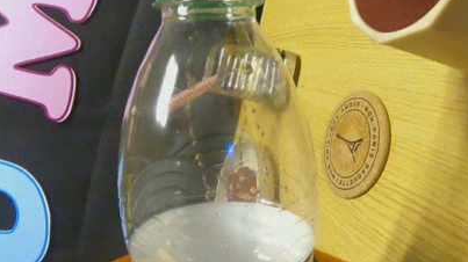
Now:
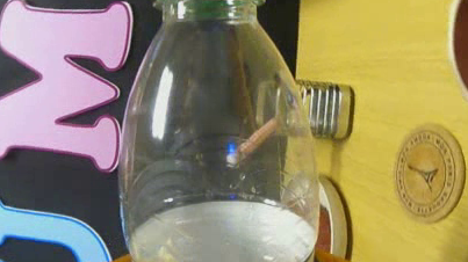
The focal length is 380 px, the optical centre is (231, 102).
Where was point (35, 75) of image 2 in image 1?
[2, 20]
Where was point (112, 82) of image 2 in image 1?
[74, 34]
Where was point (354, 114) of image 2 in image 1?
[297, 82]
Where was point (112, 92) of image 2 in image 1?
[73, 43]
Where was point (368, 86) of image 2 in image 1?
[314, 54]
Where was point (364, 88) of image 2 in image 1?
[309, 56]
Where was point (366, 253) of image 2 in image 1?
hidden
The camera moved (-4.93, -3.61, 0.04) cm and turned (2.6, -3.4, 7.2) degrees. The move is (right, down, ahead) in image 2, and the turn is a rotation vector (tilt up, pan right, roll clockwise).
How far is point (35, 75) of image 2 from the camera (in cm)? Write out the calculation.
Same point in image 1: (2, 20)
Lens distortion: too large to triangulate
Depth ≈ 66.5 cm
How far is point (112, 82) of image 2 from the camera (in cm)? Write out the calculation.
Same point in image 1: (74, 34)
Lens distortion: too large to triangulate
Depth ≈ 68.2 cm
